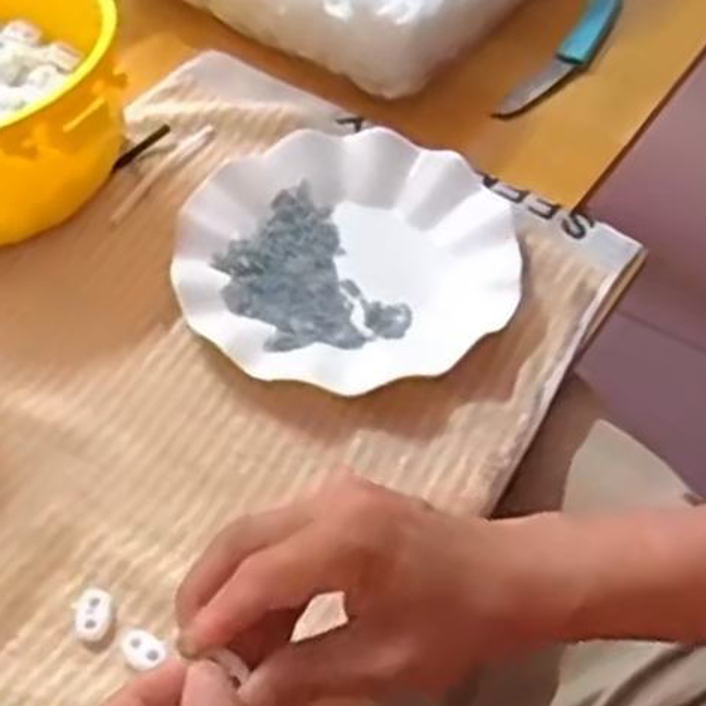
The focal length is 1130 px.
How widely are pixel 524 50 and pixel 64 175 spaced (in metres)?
0.365

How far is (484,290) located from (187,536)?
0.202m

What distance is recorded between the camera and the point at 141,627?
0.500 meters

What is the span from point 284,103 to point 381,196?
0.312 ft

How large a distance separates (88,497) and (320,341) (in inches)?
5.83

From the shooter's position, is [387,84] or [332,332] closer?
[332,332]

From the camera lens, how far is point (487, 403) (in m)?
0.578

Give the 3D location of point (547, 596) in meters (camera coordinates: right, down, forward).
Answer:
(0.072, 0.090, 0.430)

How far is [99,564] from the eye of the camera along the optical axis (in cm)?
51.9

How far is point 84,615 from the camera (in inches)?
19.88

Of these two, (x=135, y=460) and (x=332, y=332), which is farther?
(x=332, y=332)

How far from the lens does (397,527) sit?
43.3cm

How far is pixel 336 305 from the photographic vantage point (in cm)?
62.0

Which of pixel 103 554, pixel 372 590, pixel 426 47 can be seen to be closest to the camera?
pixel 372 590

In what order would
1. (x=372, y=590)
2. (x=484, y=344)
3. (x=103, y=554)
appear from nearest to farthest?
(x=372, y=590), (x=103, y=554), (x=484, y=344)

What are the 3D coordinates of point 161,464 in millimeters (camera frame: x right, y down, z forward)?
(-90, 52, 540)

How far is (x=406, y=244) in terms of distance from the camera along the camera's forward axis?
25.50 inches

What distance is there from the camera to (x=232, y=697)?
0.415 m

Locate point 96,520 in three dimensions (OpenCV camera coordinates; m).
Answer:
(-0.119, 0.077, 0.531)

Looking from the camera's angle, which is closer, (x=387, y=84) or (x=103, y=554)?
(x=103, y=554)

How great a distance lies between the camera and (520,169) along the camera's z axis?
720 millimetres

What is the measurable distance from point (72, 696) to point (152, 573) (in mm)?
60

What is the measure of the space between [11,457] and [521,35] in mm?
471
